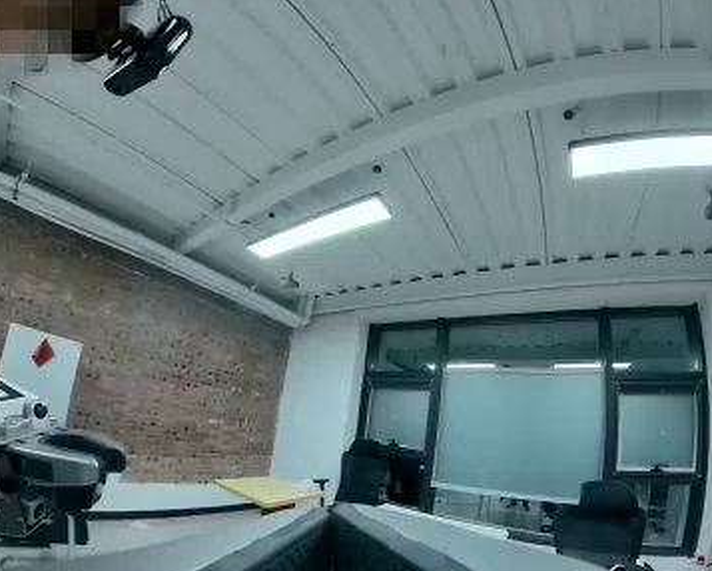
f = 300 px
Query: What's the as-the-crow-flies distance from pixel (581,448) to pixel (357,300)? (Unit: m)
Result: 2.93 m
Query: Check whether pixel (551,180) lies at a greater depth than pixel (581,448).
Result: No
Query: Pixel (192,462) and pixel (541,294): distance? (Unit: m)
Result: 4.05 m
Query: Along the viewing direction, how far away is pixel (389,266)? (Unit: m)
Result: 3.25 m
